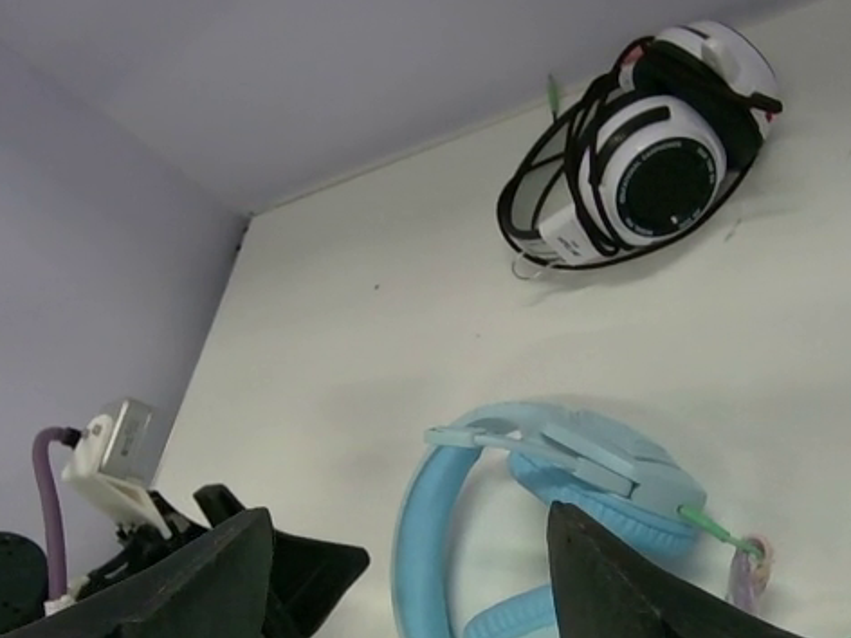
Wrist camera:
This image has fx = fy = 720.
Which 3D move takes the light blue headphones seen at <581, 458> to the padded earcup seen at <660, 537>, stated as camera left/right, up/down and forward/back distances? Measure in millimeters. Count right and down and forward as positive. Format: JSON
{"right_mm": 39, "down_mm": 40, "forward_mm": -10}
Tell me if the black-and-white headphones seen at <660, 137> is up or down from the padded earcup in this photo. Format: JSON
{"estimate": "up"}
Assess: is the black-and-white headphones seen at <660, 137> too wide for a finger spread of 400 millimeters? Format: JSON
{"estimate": false}
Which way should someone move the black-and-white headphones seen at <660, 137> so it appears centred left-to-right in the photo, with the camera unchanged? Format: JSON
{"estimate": "left"}
